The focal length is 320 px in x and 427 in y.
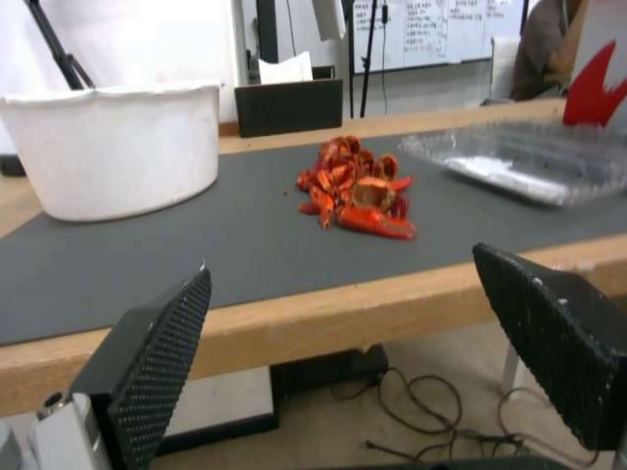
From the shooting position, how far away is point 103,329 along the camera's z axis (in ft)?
0.60

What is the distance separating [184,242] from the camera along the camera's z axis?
0.27 meters

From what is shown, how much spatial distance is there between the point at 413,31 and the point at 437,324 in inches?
110.17

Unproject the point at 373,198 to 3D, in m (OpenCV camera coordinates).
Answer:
(0.054, -0.027, 0.282)

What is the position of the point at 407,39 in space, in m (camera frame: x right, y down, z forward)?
(0.773, -1.211, 2.573)

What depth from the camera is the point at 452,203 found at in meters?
0.29

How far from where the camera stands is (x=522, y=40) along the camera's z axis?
1.78 m

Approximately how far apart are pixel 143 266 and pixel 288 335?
0.416 feet

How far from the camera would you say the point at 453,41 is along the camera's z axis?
2646 millimetres

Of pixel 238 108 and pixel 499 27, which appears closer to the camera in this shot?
pixel 238 108

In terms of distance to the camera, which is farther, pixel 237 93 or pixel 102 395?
pixel 237 93

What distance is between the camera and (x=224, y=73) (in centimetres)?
70.8

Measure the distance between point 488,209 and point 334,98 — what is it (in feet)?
1.57

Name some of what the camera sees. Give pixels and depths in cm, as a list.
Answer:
- bowl (117, 149): 28.9 cm
- shells (356, 189): 27.5 cm

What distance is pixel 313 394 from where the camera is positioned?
116.9cm

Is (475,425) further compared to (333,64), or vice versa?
(333,64)

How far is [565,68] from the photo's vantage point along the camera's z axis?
1.56m

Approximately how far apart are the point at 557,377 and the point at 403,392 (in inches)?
46.23
